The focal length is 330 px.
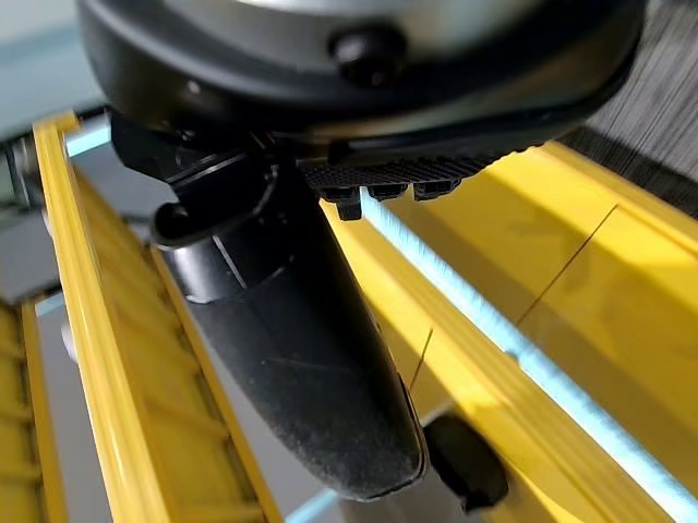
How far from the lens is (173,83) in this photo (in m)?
0.044

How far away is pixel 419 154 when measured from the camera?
6.6 centimetres

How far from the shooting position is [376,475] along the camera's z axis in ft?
0.293

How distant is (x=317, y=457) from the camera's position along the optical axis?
8.2cm

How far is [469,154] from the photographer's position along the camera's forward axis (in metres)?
0.068

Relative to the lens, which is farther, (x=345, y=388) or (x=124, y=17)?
(x=345, y=388)

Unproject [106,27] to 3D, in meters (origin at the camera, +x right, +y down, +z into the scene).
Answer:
(-0.032, -0.033, 0.043)

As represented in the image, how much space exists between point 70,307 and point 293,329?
0.550 m

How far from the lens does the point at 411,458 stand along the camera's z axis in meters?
0.095

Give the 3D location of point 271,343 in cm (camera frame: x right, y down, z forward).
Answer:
(-1.6, 1.5, 6.7)

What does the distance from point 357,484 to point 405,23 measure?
0.102 metres

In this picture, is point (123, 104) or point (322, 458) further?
point (322, 458)

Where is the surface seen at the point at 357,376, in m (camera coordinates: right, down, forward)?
(0.002, 0.024, 0.075)

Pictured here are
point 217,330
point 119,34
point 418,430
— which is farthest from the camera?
point 418,430

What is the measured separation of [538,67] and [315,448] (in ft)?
0.295

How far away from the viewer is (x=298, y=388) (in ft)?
0.238

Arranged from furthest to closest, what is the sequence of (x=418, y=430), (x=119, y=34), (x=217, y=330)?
(x=418, y=430)
(x=217, y=330)
(x=119, y=34)

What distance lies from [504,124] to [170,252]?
6.3 centimetres

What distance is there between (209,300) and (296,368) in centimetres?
2.4

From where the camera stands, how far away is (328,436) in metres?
0.080

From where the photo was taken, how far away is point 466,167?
76 millimetres

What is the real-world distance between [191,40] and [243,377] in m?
0.059

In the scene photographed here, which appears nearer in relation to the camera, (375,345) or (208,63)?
(208,63)
